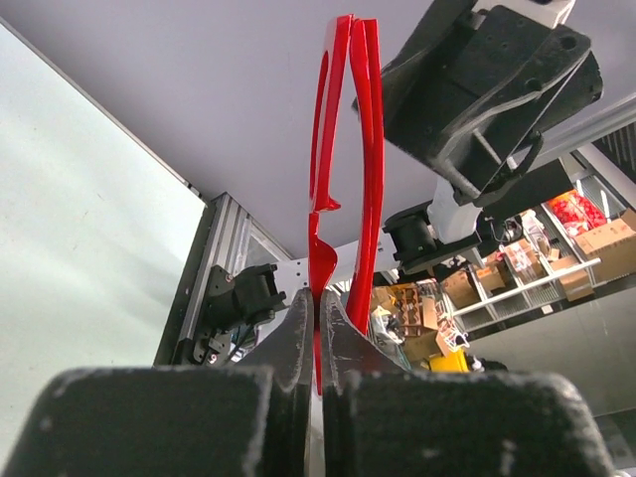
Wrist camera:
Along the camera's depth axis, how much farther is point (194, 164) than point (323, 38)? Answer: 16.1 cm.
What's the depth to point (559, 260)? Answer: 405.2 cm.
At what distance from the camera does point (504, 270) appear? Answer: 425.0 cm.
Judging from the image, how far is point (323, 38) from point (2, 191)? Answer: 51.9 cm.
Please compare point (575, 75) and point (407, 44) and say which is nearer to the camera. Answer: Point (407, 44).
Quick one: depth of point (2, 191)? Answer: 46.4 cm.
